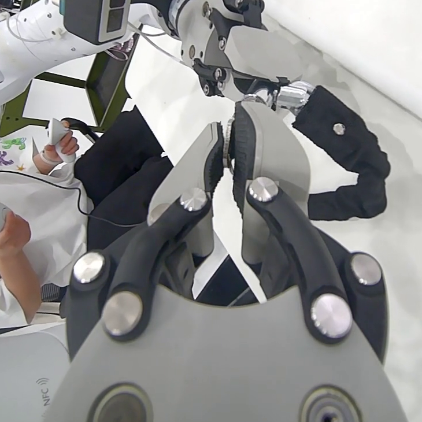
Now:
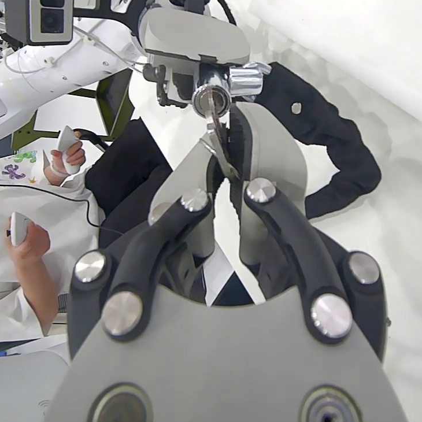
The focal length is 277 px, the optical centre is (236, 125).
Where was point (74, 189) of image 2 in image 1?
[63, 179]
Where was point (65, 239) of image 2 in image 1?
[52, 227]
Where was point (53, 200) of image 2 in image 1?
[43, 187]
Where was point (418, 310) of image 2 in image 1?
[405, 287]
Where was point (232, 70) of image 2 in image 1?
moved
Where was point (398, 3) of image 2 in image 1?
[398, 7]
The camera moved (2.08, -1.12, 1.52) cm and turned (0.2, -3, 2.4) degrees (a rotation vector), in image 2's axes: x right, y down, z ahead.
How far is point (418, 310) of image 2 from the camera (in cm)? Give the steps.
Same point in image 1: (405, 287)
Lens distortion: too large to triangulate
Estimated depth ~ 20.2 cm
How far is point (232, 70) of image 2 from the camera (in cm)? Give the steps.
Same point in image 1: it moved, so can't triangulate
Estimated depth ~ 15.7 cm
